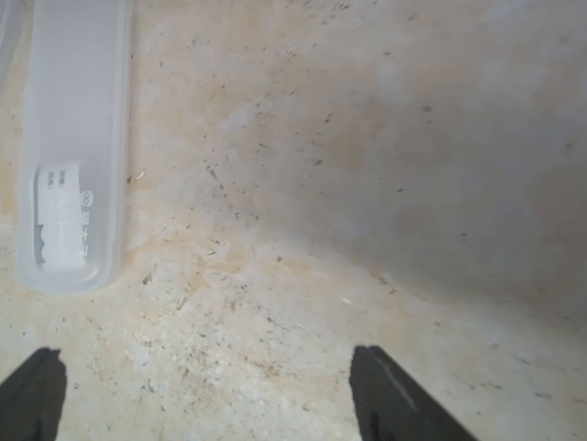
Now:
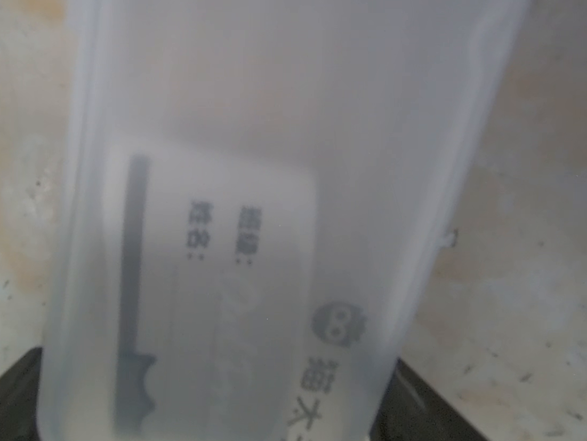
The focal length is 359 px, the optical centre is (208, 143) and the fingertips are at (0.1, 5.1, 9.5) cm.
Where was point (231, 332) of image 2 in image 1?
[61, 210]
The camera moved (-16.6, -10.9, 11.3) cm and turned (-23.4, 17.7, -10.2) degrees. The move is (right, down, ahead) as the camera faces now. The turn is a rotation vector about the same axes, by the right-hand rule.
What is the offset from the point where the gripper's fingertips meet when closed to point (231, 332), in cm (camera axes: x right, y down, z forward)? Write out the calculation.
Same point in image 1: (61, 210)
Lens distortion: small
Without the rotation = (61, 210) rotated by (23.4, -17.7, 10.2) degrees = (-98, 13)
Disparity in x = -98 - 231 = -329 px
Pixels from centre = -98 - 208 = -306 px
Depth = (focal length · move right - pixels from centre · move ahead) / disparity = (359 · (-16.6) - (-306) · 11.3) / (-329) = (-5959.4 - (-3457.8)) / (-329) = -2501.6 / (-329) = 7.6 cm
Right of the camera ≈ 0.5 cm
Down from the camera ≈ 3.7 cm
Offset = (right, down, depth) - fingertips = (0.5, 3.7, 7.6) - (0.1, 5.1, 9.5) = (0.4, -1.4, -1.9) cm
Between the fingers? no
